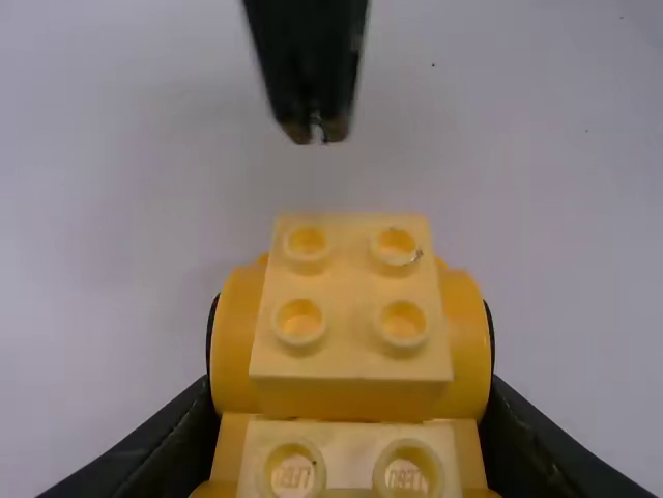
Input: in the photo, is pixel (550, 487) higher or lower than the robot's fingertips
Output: Lower.
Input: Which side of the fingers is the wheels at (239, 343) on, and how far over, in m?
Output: 0.019 metres left.
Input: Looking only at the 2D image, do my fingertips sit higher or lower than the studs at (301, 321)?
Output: Lower.
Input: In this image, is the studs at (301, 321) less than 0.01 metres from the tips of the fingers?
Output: No.
